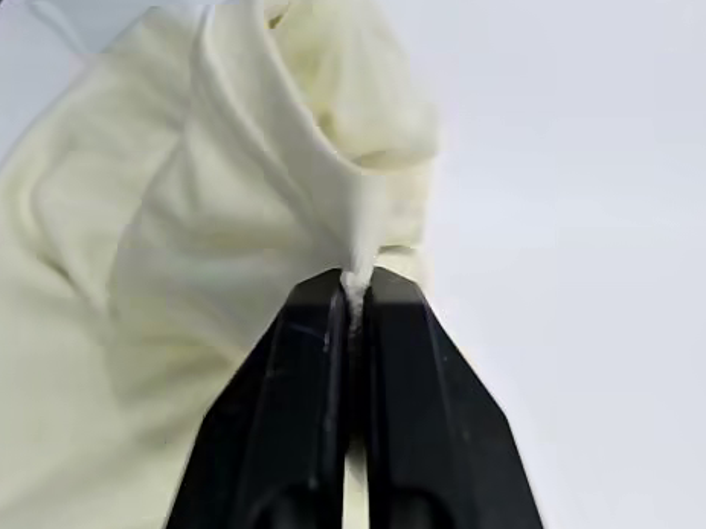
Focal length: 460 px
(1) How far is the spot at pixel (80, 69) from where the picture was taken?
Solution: The depth is 262 mm.
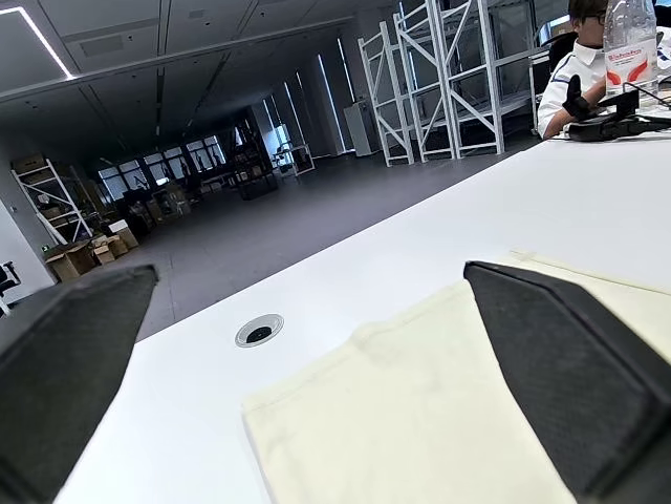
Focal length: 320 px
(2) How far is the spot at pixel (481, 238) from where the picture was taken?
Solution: The depth is 464 mm.
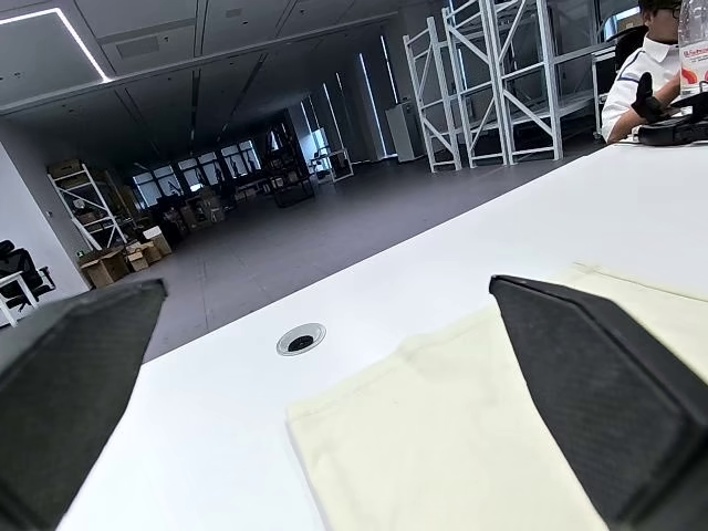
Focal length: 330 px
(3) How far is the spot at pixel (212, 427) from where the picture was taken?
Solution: The depth is 320 mm.
